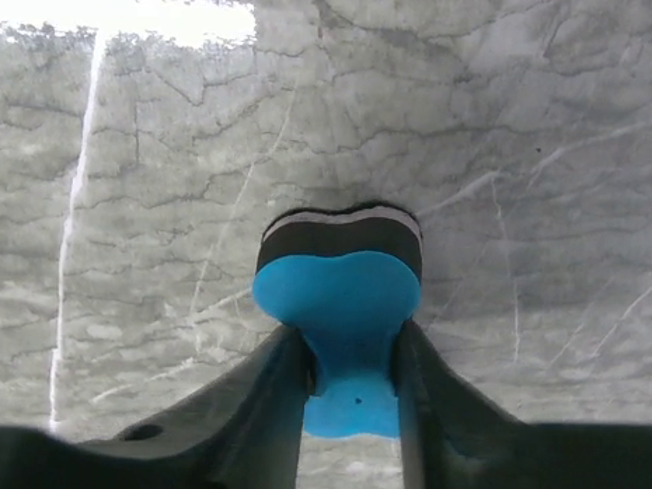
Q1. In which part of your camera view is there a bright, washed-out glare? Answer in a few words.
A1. The top left corner

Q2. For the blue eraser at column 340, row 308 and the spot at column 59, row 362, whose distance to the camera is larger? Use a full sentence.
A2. Looking at the blue eraser at column 340, row 308 and the spot at column 59, row 362, the one further back is the spot at column 59, row 362.

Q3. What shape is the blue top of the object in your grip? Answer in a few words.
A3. Like an hourglass, with rounded lobes

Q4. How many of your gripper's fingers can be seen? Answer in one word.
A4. Two

